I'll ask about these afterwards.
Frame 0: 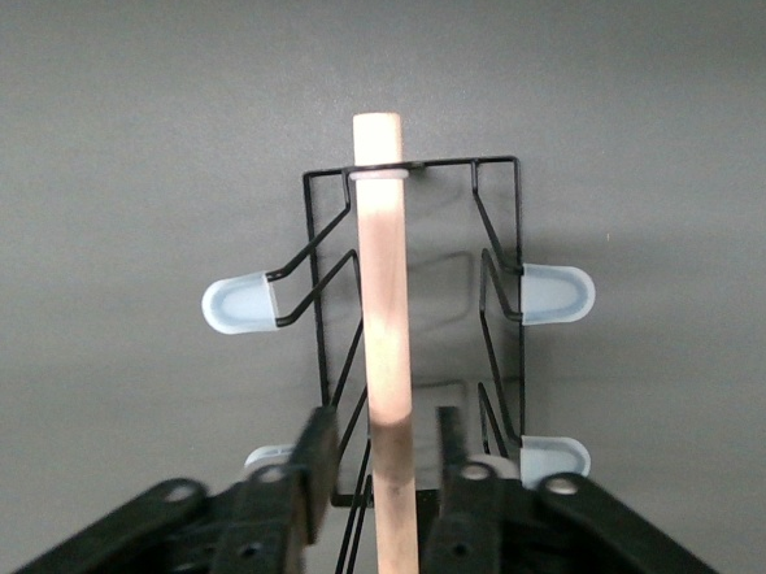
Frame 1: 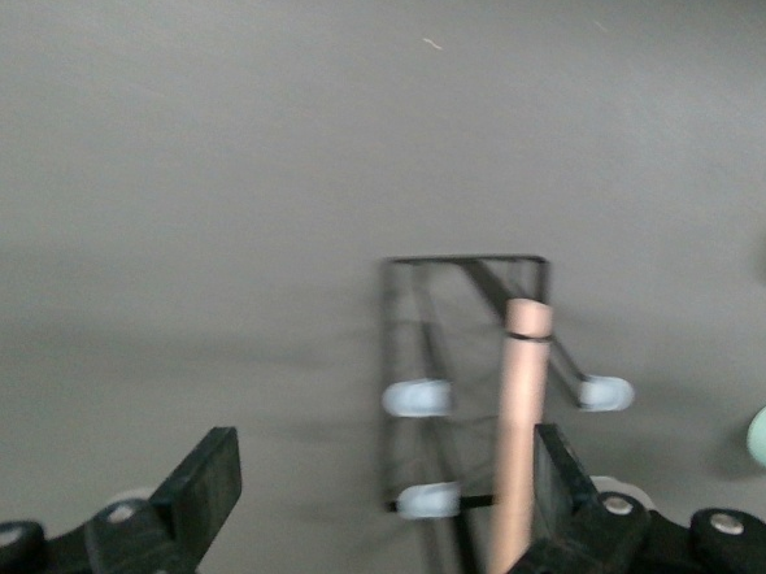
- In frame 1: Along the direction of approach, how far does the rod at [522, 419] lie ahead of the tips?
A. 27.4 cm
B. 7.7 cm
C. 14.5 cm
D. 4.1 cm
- B.
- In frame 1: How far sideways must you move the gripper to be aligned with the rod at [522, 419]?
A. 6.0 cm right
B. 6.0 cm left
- A.
